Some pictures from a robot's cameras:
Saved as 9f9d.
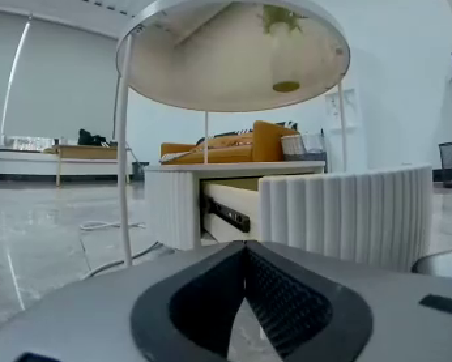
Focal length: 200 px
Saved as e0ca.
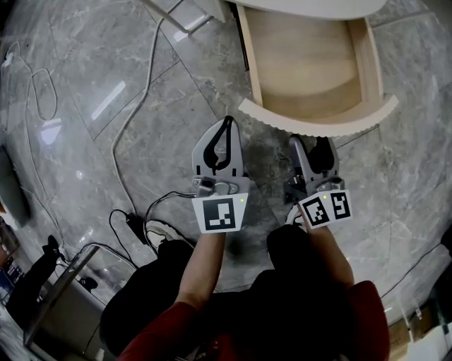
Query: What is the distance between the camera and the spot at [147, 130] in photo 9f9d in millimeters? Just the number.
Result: 3090
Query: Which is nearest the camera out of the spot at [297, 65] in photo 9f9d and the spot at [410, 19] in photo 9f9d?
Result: spot at [297, 65] in photo 9f9d
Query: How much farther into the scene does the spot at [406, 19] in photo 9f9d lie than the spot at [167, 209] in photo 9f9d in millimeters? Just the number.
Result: 587
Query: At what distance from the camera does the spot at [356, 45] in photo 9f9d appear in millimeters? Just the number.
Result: 1301
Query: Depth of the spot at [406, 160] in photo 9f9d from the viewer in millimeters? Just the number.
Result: 1206
